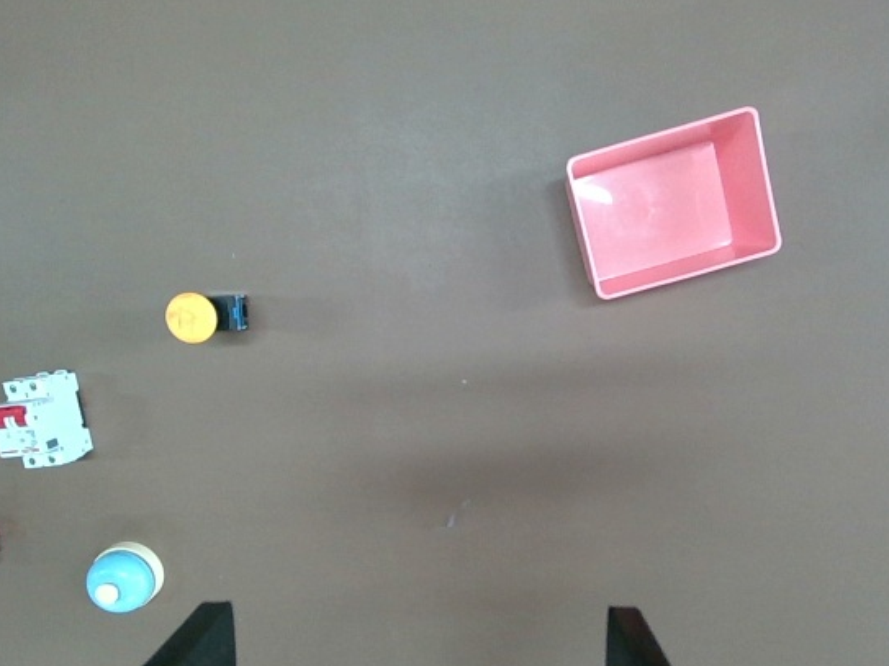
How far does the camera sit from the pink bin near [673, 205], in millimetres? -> about 539 millimetres
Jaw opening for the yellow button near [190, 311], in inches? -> about 1.5 inches
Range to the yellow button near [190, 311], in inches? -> about 18.9 inches
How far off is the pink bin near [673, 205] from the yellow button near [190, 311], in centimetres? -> about 40.3 centimetres
